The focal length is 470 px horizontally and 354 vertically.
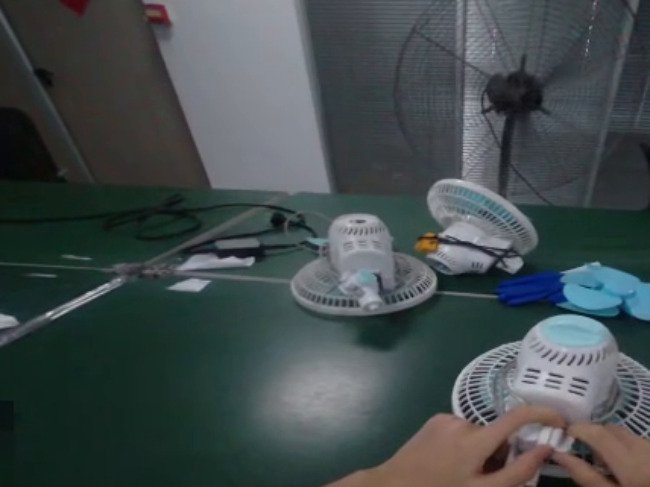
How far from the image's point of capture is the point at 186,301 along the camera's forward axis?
822mm

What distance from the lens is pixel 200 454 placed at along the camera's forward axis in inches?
30.04

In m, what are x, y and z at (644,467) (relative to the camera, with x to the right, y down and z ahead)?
(0.208, 0.196, 0.242)

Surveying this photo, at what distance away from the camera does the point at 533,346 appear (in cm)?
35.0

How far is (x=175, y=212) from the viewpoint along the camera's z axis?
1.293 m

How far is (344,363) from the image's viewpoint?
688 mm

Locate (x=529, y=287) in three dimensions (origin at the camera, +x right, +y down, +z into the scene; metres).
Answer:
(0.307, 0.080, 0.678)

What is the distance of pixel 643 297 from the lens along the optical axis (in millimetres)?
598

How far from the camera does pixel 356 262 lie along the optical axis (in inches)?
25.82

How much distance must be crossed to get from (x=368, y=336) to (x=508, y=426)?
346 mm

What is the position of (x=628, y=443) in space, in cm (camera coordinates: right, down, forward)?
(20.4, 18.1, 25.9)

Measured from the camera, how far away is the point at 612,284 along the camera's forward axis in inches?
25.33

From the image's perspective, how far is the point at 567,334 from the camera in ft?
1.122
